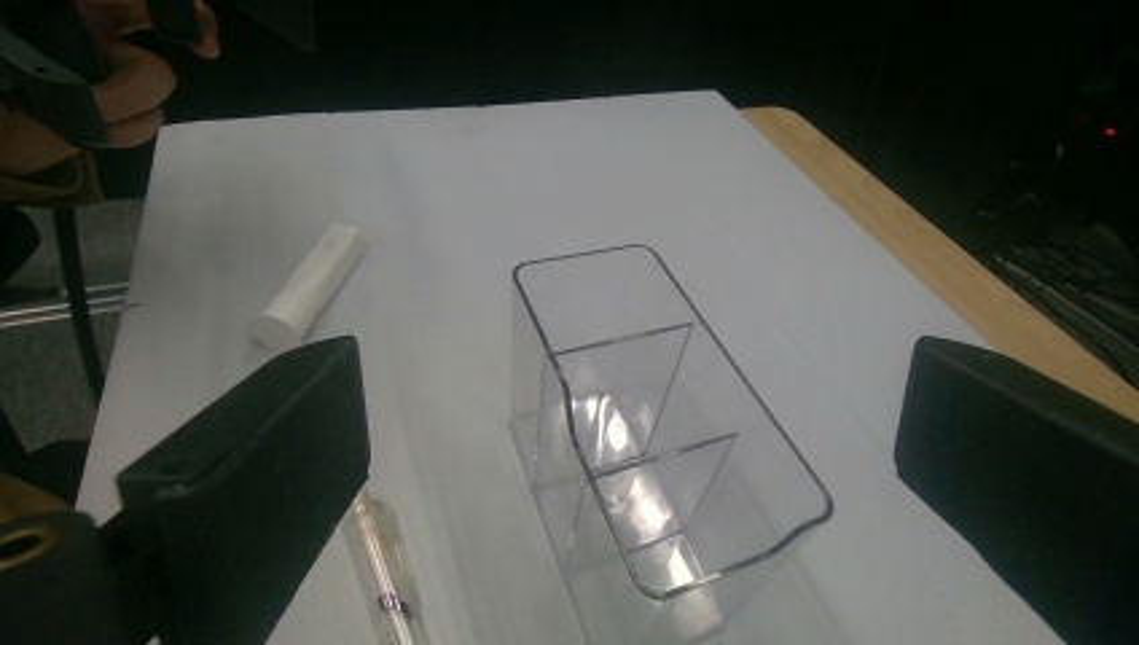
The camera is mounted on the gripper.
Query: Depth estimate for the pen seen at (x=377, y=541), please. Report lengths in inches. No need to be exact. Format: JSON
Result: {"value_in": 10}
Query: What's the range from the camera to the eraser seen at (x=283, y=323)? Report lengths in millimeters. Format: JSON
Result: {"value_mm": 298}
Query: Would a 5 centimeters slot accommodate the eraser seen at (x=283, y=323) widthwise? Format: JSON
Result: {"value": true}
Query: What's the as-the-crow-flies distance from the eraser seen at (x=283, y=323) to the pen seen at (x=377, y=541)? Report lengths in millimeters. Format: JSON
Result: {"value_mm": 124}
